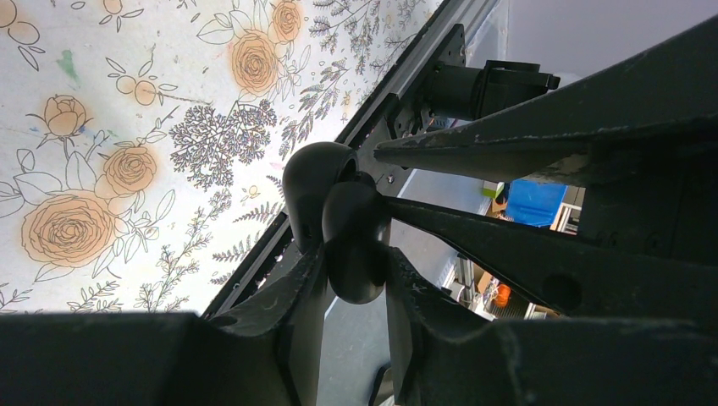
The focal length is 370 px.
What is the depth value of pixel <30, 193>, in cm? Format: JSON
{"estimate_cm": 16.6}
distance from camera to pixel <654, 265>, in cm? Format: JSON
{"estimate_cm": 6.8}
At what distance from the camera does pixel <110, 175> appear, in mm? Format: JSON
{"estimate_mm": 192}
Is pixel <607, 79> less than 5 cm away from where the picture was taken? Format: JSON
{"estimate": false}
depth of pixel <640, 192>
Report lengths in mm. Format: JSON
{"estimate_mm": 103}
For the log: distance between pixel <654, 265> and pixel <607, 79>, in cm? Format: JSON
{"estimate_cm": 4.1}
